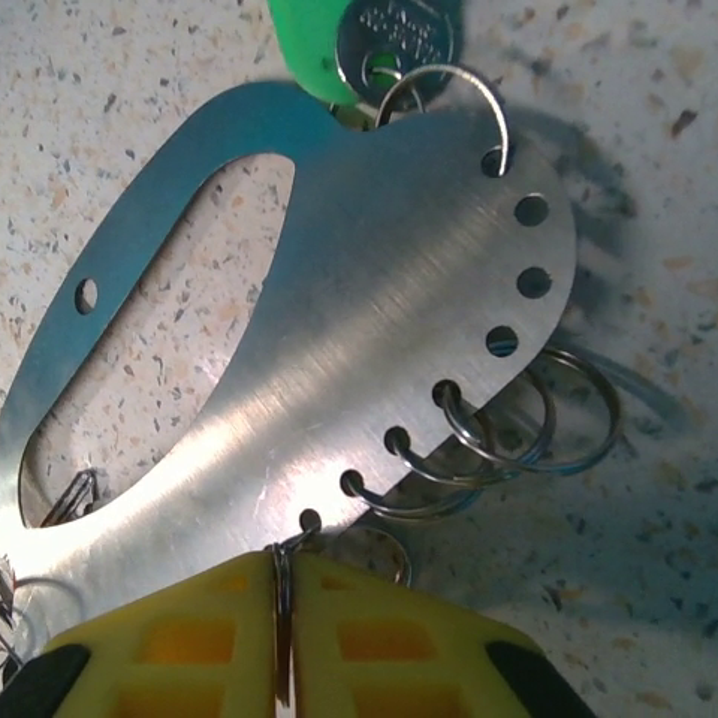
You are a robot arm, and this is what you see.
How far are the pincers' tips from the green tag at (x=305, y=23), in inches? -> Approx. 3.5 in
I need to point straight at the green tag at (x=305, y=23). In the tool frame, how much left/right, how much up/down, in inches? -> Right 0.1 in, up 3.1 in
